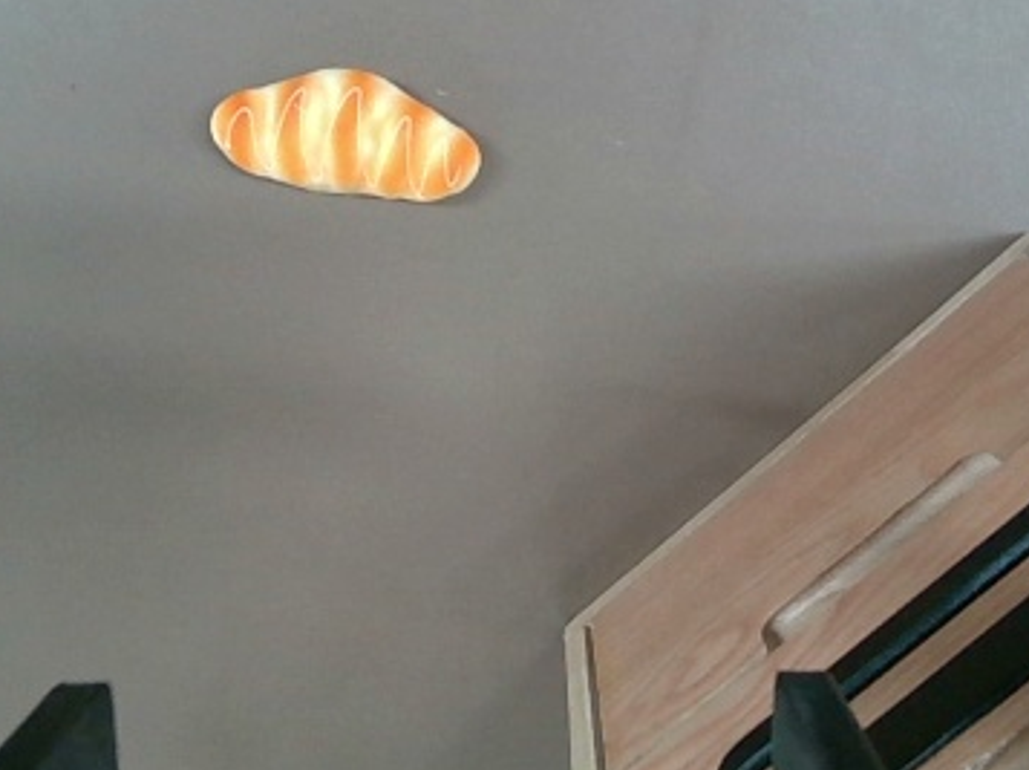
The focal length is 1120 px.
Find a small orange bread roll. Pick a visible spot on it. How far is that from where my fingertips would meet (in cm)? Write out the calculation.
Where the fingertips would meet: pixel (438, 643), depth ≈ 16.3 cm
Small orange bread roll: pixel (324, 131), depth ≈ 55.5 cm
Forward = object depth − fingertip depth = 55.5 − 16.3 = 39.2 cm
Right of the fingertips ≈ -8.6 cm
Down from the fingertips ≈ -12.8 cm
Straight-line distance = √(forward² + right² + down²) = √(39.2² + (-8.6)² + (-12.8)²) = 42.1 cm
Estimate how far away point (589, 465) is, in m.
0.615
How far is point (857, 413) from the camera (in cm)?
57.1
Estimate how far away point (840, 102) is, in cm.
58.1
